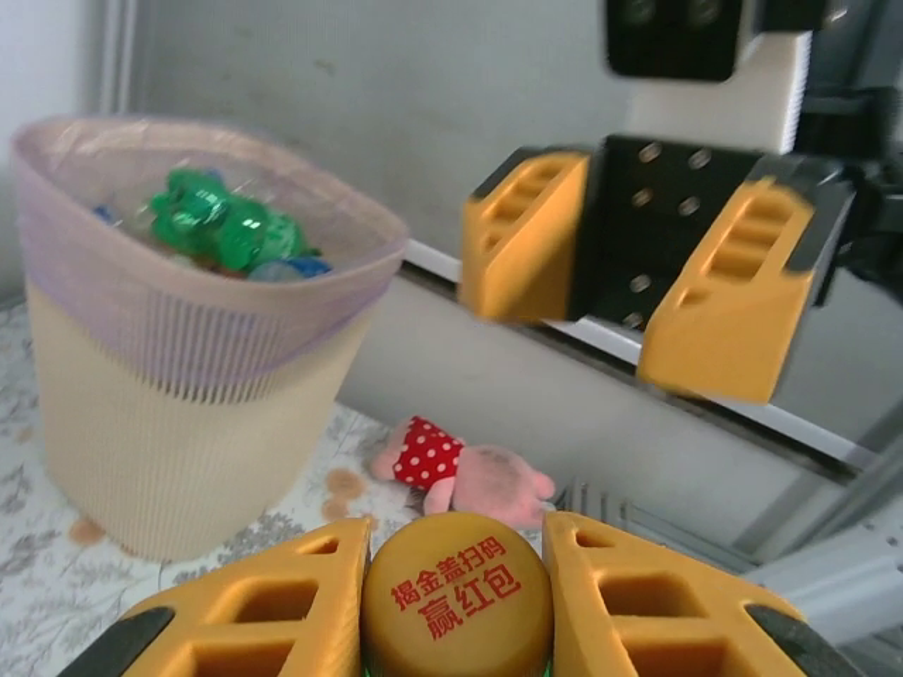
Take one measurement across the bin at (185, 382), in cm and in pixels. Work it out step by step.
True size ≈ 36.3 cm
Edge pixels: (69, 497), (239, 131)
Size in the image = sqrt((239 - 69)^2 + (497 - 131)^2) = 404 px
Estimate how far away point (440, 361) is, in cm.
82.4
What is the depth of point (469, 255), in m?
0.158
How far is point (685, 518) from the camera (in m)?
0.833
